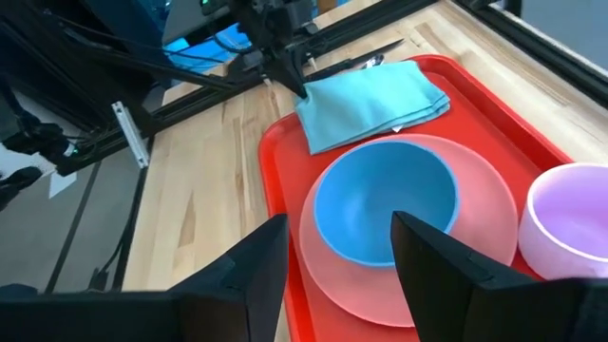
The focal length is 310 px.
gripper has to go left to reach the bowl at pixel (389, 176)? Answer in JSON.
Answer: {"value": false}
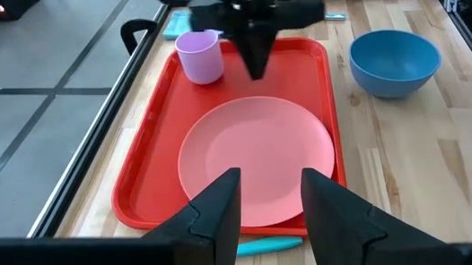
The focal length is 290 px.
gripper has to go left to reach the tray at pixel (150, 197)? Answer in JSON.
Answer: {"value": true}
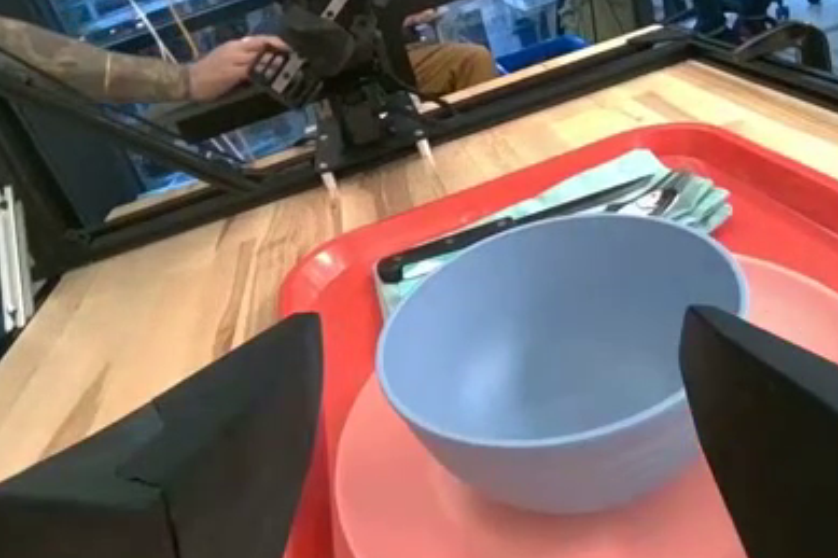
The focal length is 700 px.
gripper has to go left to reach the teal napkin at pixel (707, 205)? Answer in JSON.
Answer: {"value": false}
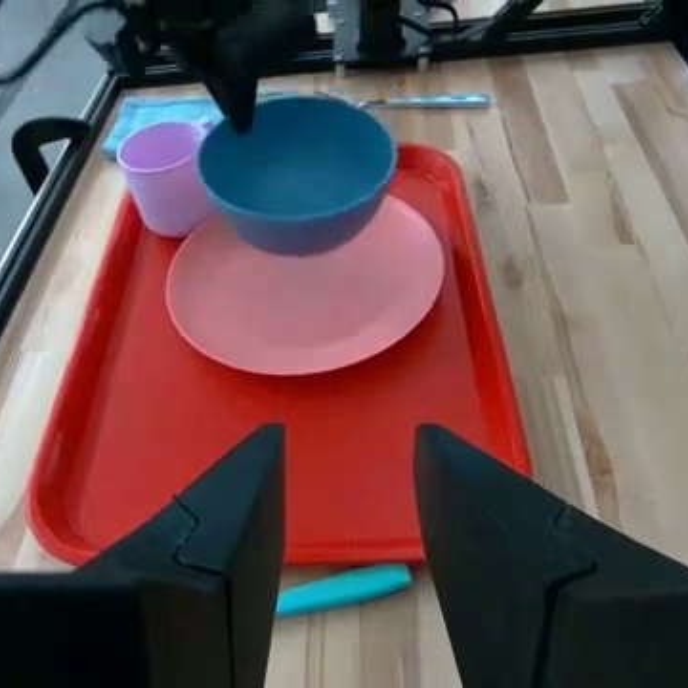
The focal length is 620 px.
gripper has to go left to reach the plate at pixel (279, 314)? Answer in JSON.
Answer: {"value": true}
